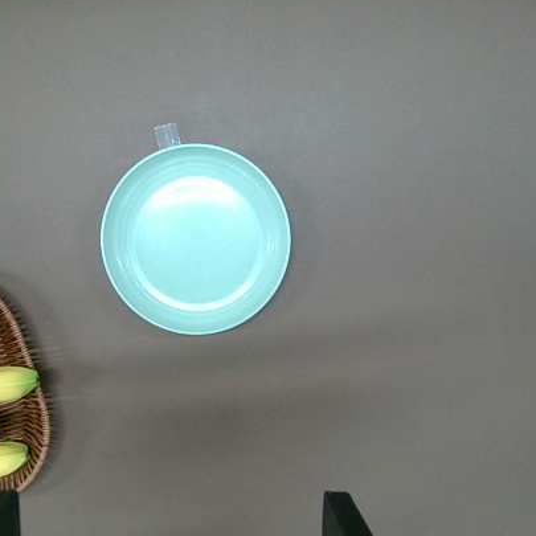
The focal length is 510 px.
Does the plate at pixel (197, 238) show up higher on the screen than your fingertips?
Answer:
Yes.
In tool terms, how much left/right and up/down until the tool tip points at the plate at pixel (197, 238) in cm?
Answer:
0.2 cm right, 10.3 cm up.
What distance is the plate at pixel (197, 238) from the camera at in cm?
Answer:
Approx. 55.2 cm.
